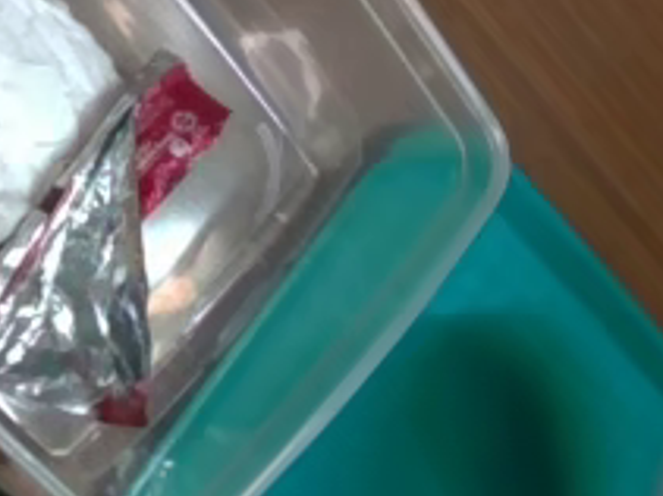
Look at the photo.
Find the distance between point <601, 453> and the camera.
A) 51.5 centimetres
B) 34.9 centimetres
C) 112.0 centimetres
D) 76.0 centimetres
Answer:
A
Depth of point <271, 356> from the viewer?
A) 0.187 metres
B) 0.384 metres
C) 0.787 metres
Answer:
B
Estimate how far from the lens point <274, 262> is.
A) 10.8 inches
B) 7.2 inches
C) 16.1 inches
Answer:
C
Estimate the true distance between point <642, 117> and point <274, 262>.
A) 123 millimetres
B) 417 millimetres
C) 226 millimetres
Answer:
C
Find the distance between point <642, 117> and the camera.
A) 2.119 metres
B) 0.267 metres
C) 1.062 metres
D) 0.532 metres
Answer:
D
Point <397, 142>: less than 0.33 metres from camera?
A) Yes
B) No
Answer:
B
